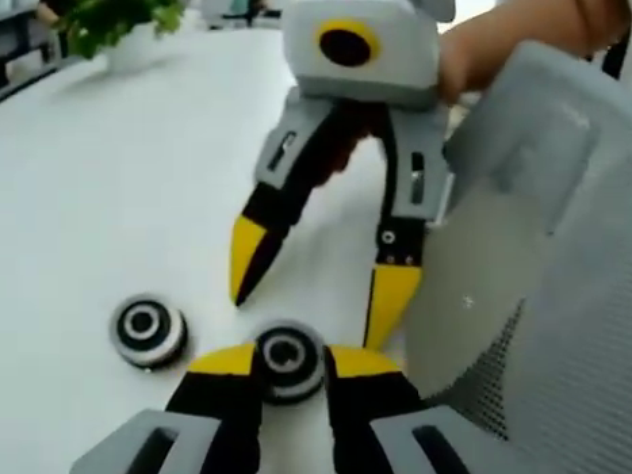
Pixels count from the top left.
### Depth reading at pixel <188, 257>, in cm? Roughly is fine.
Somewhere near 18cm.

### Which one is less deep in the scene, pixel <121, 416> or pixel <45, 148>?
Pixel <121, 416> is closest.

### Can you tell how far pixel <268, 71> is from the camera, in cm? Roughly is fine.
That's 55cm.

### Is pixel <276, 249> more distant from the camera than 30cm?
Nope

### Find the distance between pixel <478, 224> and the camera. (Unit: cm) Roughly is fine.
18cm.

